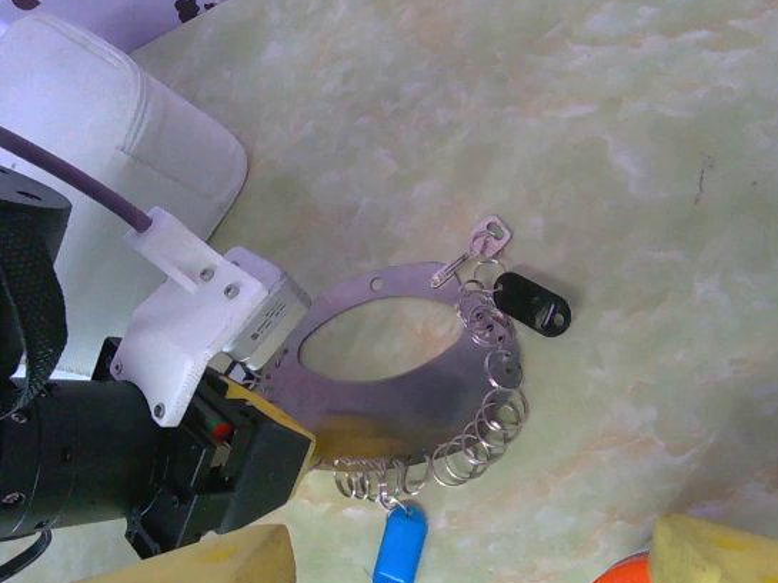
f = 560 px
**Question:** With the black-tagged key at (531, 305) as the goal, is the required motion of the blue-tagged key at (401, 550) to the left or to the right in the image? Return JSON.
**Answer:** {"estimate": "right"}

**Question:** I need the gripper to get away from the blue-tagged key at (401, 550). In the image, should it go down or up? Return JSON.
**Answer:** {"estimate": "up"}

